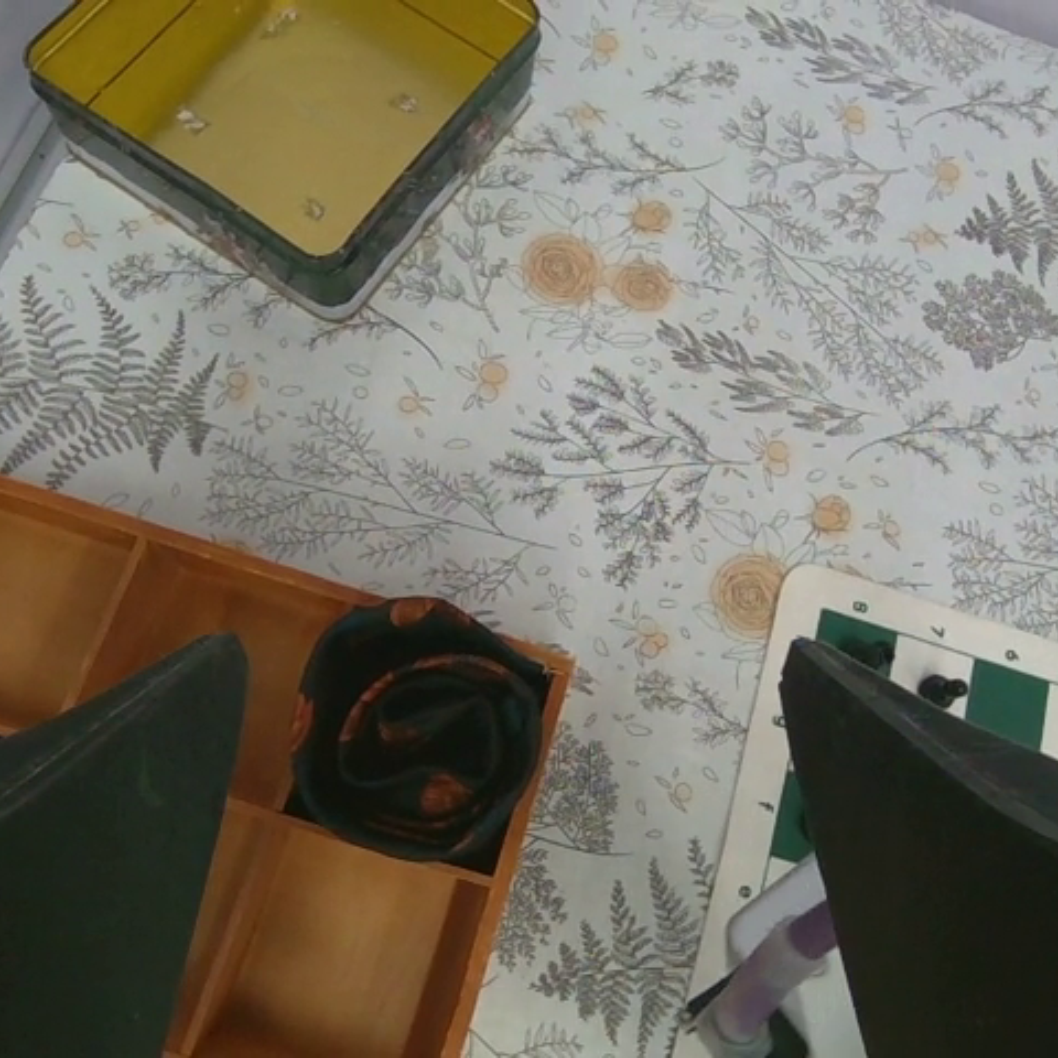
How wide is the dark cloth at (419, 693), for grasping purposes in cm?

It measures about 8.6 centimeters.

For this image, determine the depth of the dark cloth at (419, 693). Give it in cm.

34.8 centimeters, roughly.

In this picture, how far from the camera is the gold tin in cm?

Somewhere near 46.9 centimeters.

